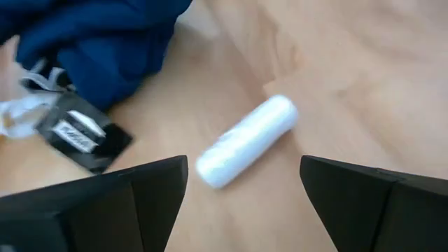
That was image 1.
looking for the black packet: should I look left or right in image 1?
left
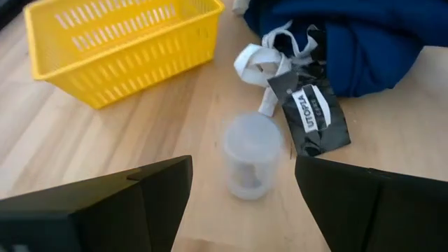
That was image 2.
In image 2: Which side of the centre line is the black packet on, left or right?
right
